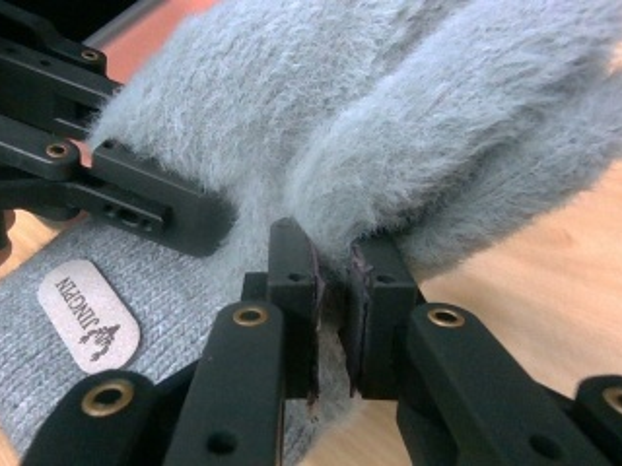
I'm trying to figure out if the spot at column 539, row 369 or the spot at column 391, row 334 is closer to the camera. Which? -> The spot at column 391, row 334.
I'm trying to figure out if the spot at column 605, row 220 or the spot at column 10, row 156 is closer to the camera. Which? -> The spot at column 10, row 156.
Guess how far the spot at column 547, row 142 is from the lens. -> Around 0.077 metres.
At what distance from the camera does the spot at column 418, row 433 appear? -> Around 0.071 metres.
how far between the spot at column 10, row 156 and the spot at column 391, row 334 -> Around 0.094 metres.
